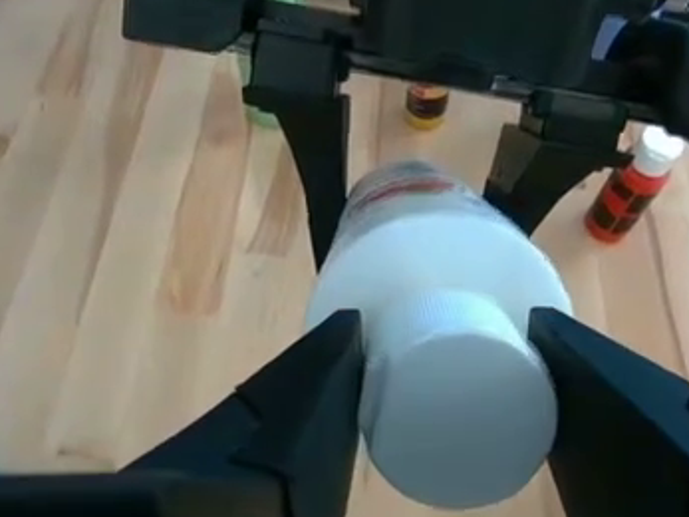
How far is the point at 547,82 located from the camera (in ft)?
0.428

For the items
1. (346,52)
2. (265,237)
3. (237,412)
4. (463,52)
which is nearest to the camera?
(237,412)

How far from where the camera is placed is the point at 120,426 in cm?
39.9

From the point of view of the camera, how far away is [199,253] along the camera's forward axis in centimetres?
45.8

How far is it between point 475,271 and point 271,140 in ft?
1.378

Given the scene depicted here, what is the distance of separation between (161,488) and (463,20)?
0.367 feet

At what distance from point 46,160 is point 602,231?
414 mm

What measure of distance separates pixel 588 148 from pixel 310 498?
0.480ft

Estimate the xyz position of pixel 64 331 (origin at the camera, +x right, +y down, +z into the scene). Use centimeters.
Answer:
(-17.7, 4.6, 42.8)

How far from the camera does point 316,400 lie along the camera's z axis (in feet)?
0.243

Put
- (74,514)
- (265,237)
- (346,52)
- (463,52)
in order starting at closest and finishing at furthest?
1. (74,514)
2. (463,52)
3. (346,52)
4. (265,237)

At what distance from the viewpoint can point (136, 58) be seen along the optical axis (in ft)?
1.795

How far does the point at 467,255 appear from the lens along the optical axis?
0.355 feet

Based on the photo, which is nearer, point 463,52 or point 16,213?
point 463,52

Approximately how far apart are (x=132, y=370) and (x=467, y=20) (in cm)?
34.9

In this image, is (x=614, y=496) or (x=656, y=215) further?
(x=656, y=215)

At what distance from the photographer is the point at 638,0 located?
0.125 m

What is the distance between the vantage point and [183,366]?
418 mm

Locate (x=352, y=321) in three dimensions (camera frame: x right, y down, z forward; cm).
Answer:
(0.1, 0.9, 10.0)

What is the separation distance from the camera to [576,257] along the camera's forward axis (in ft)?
1.517

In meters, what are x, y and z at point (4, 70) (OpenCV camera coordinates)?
(-0.272, -0.152, 0.536)

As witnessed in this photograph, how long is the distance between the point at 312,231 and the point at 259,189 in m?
0.286

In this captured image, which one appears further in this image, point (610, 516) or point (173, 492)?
point (610, 516)
